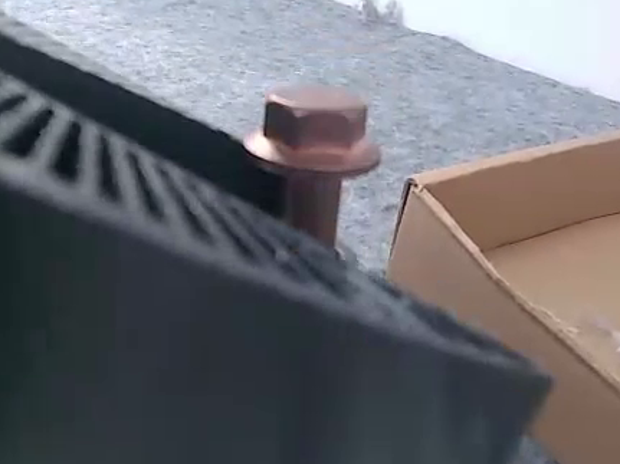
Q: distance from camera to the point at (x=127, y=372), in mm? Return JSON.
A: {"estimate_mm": 39}
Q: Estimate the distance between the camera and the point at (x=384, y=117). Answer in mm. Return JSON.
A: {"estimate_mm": 388}
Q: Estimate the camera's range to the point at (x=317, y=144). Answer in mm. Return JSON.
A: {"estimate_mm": 97}
